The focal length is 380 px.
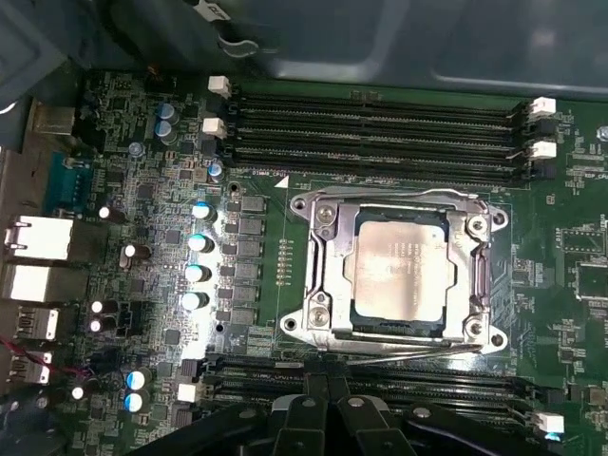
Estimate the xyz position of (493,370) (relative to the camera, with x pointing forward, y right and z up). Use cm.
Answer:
(16.9, 8.6, -6.3)

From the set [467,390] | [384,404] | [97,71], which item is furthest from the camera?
[97,71]

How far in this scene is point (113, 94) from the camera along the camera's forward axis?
189mm

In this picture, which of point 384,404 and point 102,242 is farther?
point 102,242

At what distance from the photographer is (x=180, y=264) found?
17.7cm

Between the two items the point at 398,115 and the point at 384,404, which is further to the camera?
the point at 398,115

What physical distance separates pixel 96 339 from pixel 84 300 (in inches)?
0.75

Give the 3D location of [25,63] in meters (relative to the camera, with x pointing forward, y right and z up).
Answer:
(0.128, -0.096, 0.059)

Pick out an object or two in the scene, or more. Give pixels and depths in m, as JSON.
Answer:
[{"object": "cpu", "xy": [399, 271], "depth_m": 0.167}, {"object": "green motherboard", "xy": [124, 142], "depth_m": 0.185}]

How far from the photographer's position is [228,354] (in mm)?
171

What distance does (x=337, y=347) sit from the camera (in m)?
0.17

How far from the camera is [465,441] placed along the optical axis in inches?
3.80

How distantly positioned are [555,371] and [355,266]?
0.338ft

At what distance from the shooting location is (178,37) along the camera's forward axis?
0.534ft

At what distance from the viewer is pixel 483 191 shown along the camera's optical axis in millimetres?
179

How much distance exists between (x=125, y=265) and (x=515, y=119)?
7.71 inches

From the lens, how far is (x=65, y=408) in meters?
0.17

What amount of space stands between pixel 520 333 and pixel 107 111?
0.23 metres
